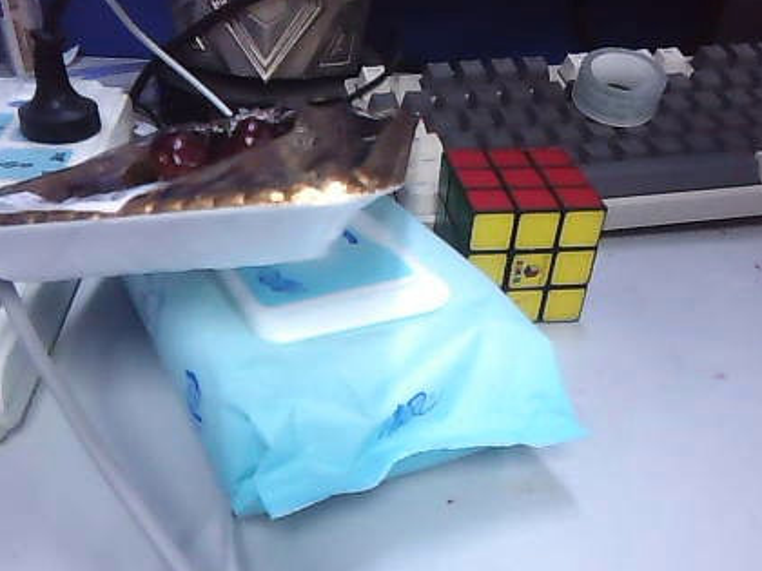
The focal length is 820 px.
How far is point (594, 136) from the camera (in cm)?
42.1
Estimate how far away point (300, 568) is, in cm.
25.0
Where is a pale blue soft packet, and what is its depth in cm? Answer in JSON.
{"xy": [307, 421], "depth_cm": 23.7}
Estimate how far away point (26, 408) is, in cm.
30.1
